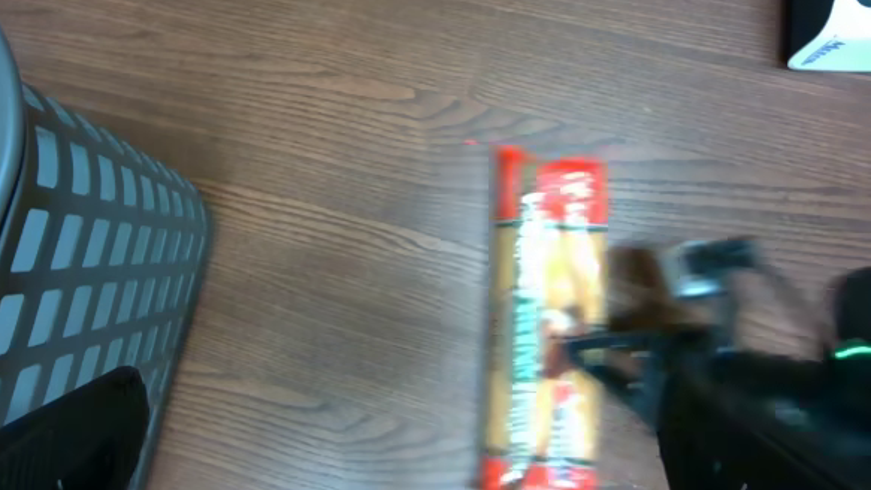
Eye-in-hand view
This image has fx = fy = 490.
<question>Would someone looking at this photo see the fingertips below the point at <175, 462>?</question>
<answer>no</answer>
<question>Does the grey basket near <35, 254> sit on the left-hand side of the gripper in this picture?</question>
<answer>yes</answer>
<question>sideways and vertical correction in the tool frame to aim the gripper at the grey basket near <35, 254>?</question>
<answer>left: 15.3 cm, down: 3.0 cm</answer>
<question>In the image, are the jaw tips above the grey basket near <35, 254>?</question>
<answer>no</answer>
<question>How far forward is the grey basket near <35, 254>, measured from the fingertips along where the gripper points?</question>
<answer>10.7 cm</answer>
